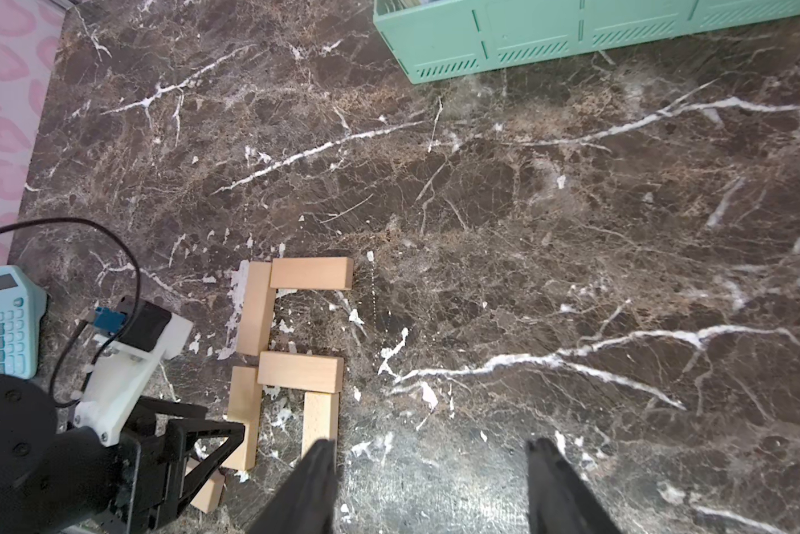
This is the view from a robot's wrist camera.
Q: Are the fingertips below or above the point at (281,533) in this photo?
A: above
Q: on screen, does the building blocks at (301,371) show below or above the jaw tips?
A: above
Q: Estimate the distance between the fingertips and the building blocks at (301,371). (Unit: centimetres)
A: 30.8
